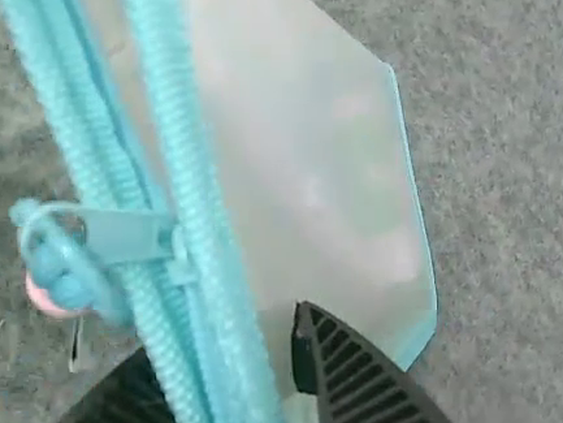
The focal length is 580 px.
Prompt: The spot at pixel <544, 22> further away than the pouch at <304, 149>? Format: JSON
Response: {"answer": true}

